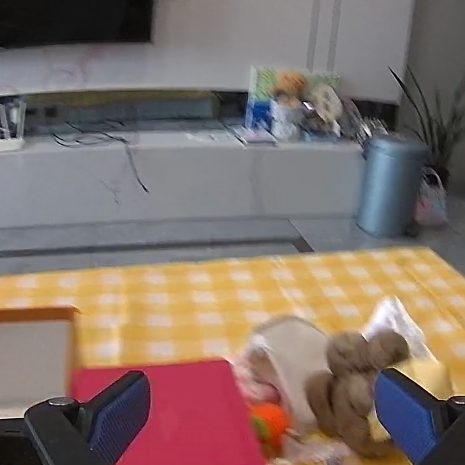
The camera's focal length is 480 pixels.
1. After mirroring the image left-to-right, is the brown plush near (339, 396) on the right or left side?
Left
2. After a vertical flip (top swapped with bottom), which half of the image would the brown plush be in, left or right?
Right
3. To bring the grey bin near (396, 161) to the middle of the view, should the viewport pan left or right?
Right
